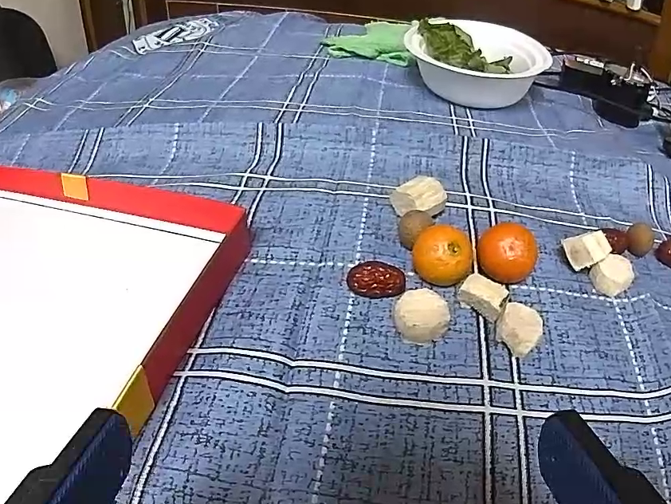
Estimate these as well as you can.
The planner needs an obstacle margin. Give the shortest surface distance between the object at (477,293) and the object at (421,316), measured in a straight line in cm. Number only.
1.7
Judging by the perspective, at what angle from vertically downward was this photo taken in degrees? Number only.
49
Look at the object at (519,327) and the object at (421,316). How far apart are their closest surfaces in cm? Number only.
2.7
